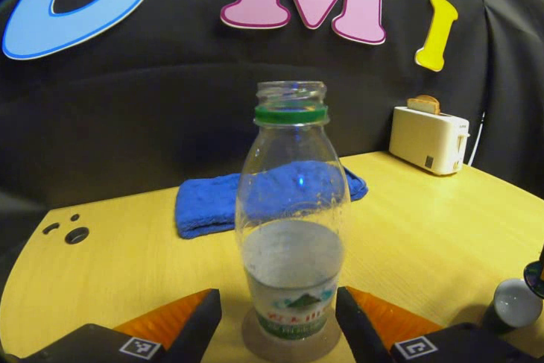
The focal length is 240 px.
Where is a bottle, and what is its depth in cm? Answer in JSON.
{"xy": [294, 186], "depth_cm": 10.1}
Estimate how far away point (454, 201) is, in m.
0.35
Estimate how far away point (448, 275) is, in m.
0.20
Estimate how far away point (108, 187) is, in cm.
39.1
